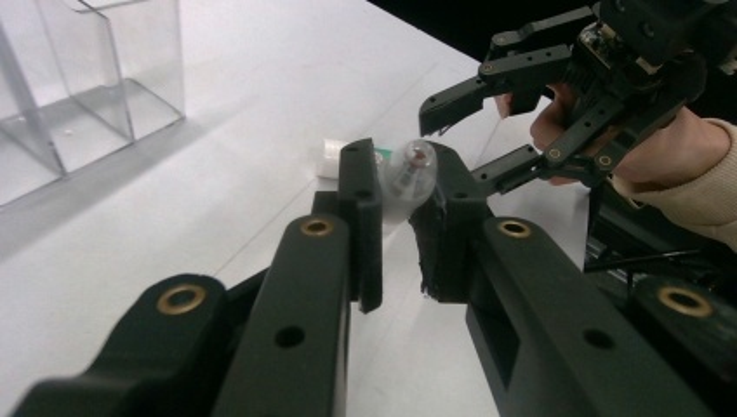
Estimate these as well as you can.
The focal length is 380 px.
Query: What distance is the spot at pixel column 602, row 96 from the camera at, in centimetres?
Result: 20.0
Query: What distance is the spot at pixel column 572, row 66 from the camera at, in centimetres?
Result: 20.9
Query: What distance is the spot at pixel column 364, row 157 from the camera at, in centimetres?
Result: 10.0
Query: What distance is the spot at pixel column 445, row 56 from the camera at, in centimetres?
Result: 45.1
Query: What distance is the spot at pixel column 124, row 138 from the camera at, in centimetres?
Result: 22.2
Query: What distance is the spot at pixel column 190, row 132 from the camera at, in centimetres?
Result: 25.0
